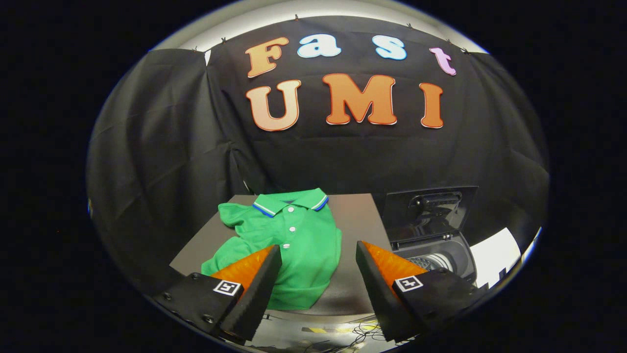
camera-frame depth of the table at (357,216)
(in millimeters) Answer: About 329 mm.
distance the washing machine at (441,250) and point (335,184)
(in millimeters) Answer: About 754 mm.
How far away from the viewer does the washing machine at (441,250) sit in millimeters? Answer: About 438 mm.
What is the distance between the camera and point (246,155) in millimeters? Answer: About 1036 mm.
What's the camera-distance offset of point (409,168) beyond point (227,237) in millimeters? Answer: About 567 mm.
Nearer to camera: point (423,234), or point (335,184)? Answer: Point (423,234).
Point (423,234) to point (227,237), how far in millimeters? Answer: About 587 mm.
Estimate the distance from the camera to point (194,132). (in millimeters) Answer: About 687 mm.
